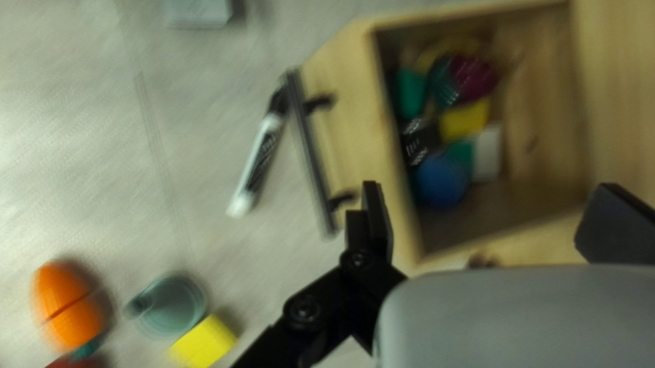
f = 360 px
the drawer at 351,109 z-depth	0.229 m.
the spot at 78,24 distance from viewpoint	0.283 m.
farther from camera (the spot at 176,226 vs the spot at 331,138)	The spot at 176,226.
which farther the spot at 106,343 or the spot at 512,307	The spot at 106,343.
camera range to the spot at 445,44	0.316 m.
